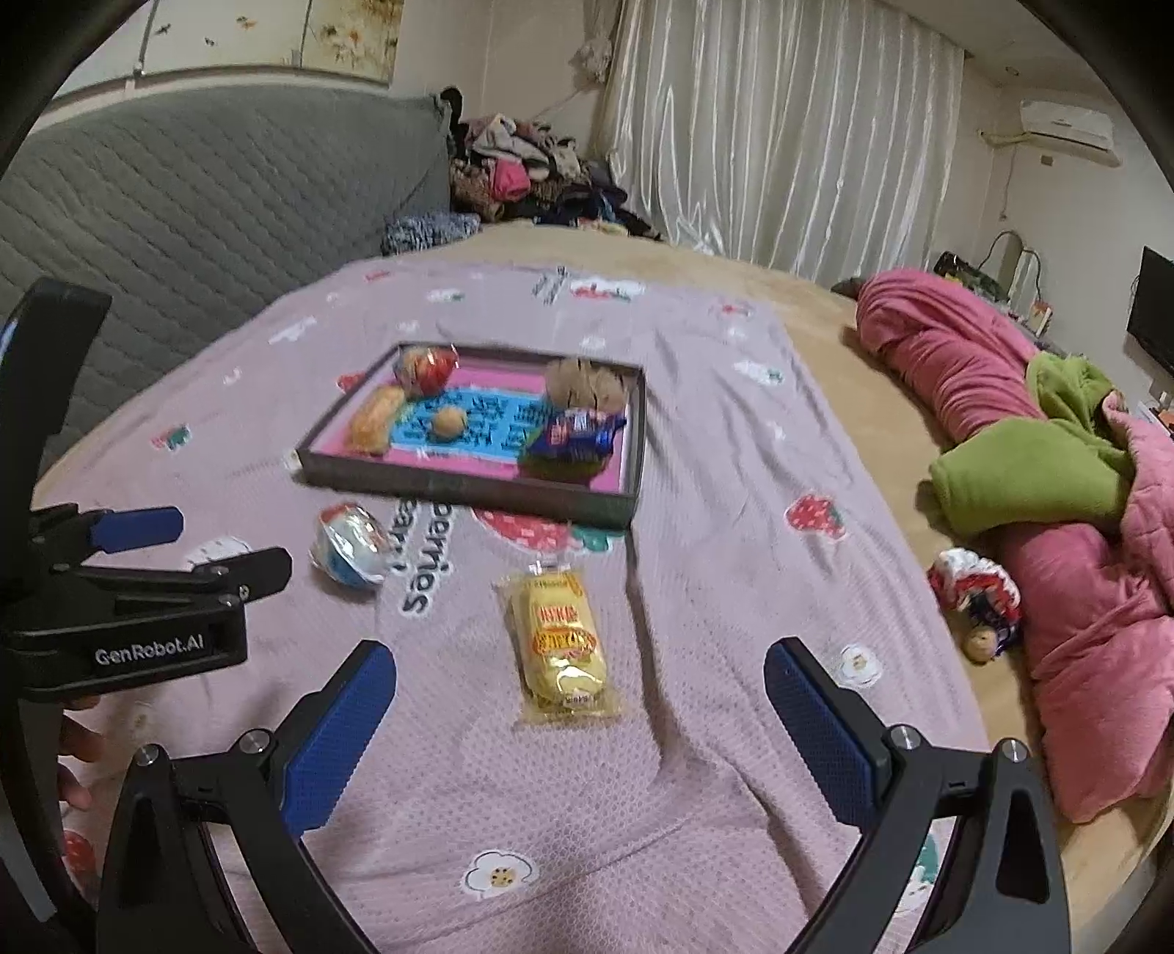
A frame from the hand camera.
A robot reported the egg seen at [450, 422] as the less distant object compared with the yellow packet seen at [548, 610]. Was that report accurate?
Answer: no
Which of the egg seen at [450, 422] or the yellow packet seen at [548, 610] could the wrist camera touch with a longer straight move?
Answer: the egg
